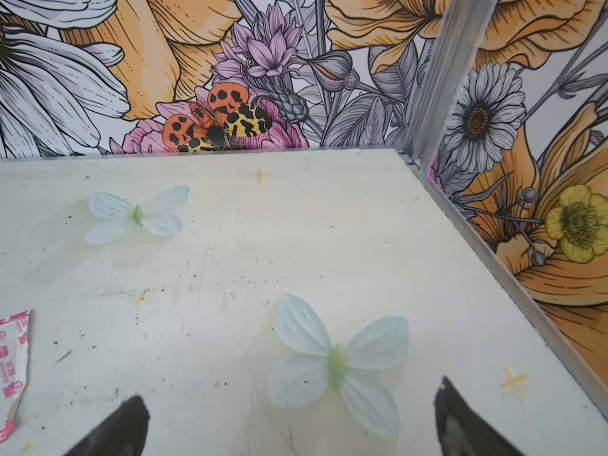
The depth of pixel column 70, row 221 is 0.28 m.
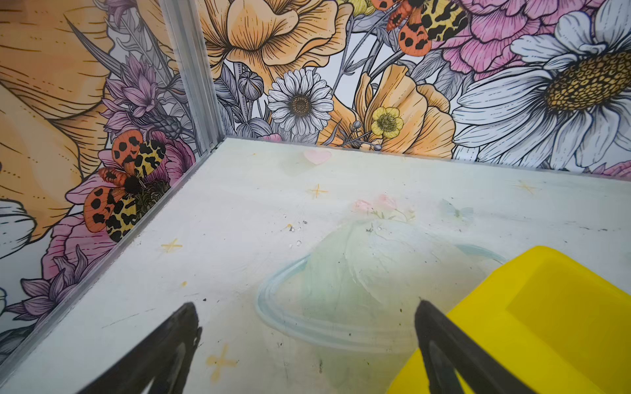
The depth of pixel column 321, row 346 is 0.19 m.
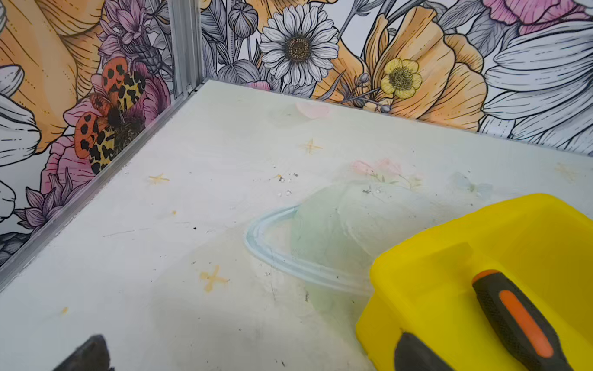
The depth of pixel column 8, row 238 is 0.25 m.
